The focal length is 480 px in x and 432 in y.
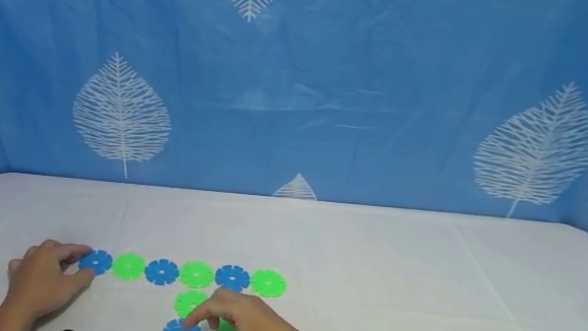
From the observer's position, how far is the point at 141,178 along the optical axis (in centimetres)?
84.1

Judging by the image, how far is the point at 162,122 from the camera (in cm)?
75.4

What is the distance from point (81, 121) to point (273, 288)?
1.323 ft

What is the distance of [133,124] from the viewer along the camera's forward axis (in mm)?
750

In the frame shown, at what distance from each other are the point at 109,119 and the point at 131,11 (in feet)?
0.687

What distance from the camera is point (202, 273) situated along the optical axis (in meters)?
0.689

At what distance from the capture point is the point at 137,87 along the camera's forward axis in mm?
710

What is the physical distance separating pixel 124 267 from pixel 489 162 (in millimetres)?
565

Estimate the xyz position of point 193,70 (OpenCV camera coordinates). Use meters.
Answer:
(-0.146, -0.158, 0.702)

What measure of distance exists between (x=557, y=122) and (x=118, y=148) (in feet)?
2.119

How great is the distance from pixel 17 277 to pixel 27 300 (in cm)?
6.4

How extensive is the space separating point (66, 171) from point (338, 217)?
0.475 meters

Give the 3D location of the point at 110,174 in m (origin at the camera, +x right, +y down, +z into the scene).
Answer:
(-0.324, 0.024, 0.824)

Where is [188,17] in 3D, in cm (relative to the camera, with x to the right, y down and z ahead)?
(-14.2, -23.1, 64.3)

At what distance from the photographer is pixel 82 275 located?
0.618m

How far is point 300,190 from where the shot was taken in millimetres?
861

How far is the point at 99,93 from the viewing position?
0.702 meters

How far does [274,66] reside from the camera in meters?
0.711
